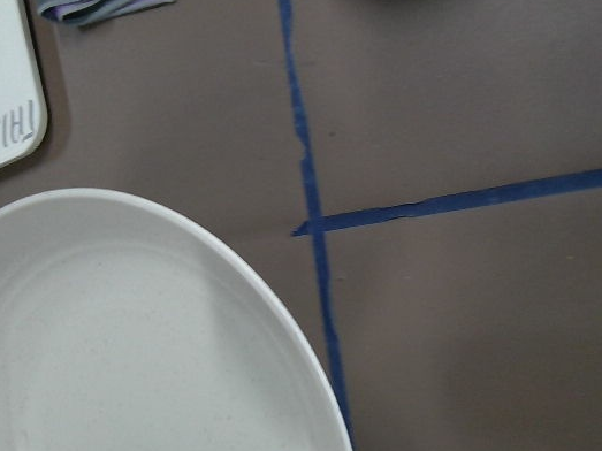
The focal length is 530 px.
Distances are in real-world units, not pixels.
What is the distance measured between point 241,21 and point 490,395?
29.7 centimetres

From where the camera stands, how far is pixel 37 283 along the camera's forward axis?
0.206m

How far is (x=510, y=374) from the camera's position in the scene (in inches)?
12.06

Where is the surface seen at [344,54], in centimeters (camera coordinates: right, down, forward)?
(2.8, -11.1, 34.8)

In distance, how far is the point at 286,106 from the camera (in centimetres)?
36.6

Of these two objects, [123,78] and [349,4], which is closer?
[349,4]

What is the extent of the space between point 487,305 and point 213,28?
26.8cm

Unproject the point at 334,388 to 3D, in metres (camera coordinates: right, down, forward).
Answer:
(0.022, 0.109, 0.353)

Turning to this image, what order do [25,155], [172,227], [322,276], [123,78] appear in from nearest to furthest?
[172,227], [322,276], [123,78], [25,155]

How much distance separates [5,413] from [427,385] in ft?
0.751

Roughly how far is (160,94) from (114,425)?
0.276 metres

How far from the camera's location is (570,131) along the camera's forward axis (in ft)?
0.962

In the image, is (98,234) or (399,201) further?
(399,201)

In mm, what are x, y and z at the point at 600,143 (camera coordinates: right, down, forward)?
(162, -45, 287)

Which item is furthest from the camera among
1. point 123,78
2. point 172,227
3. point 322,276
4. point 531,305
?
point 123,78

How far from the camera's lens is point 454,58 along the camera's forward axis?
31.9 centimetres

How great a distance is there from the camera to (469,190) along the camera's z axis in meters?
0.316

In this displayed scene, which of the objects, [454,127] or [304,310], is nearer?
[454,127]

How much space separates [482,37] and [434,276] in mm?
144

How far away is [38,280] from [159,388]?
6.4cm

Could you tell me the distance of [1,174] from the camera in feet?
1.593

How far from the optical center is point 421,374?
32.8cm

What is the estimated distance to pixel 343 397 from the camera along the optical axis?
1.147ft
